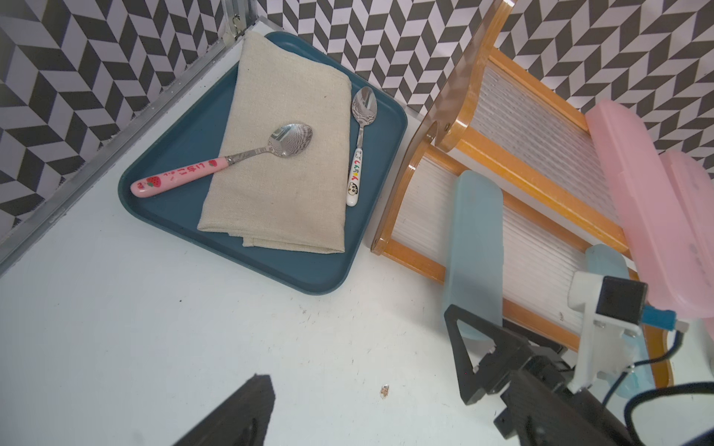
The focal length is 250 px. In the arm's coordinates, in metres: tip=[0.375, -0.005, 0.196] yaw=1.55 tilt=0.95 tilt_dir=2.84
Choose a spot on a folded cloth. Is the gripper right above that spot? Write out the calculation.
Folded cloth: at (286, 195)
Spot straight below the gripper: (312, 367)
Error right in the picture ≈ -0.051 m
Error up in the picture ≈ 0.174 m
Picture right, in the arm's axes = (cos(yaw), sin(yaw)) = (cos(1.55), sin(1.55)) = (0.021, 1.000)
Picture up, in the arm's axes = (-sin(yaw), cos(yaw)) = (-1.000, 0.021)
Move = error right * picture right + error up * picture up = -0.051 * (0.021, 1.000) + 0.174 * (-1.000, 0.021) = (-0.175, -0.047) m
New position = tip + move = (0.375, -0.005) + (-0.175, -0.047) = (0.200, -0.052) m
Length of the move = sqrt((-0.175)^2 + (-0.047)^2) = 0.181 m
Lined up (within 0.02 m)? 0.181 >= 0.02, so no
